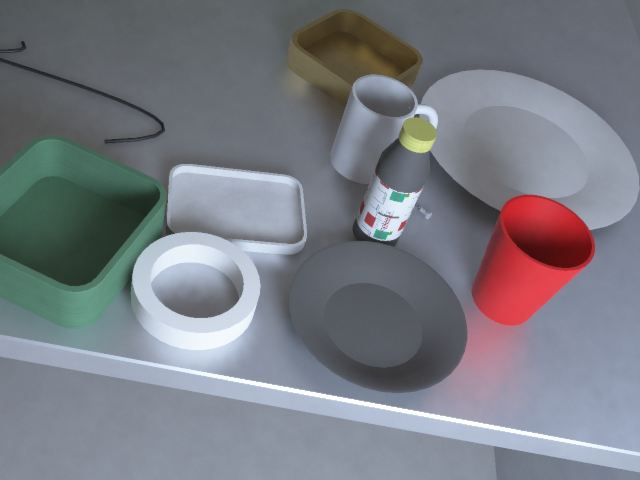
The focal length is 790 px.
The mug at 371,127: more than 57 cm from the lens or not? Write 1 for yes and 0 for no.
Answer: 1
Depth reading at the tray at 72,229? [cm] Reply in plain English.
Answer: Its depth is about 68 cm.
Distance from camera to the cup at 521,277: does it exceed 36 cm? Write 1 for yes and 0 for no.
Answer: 1
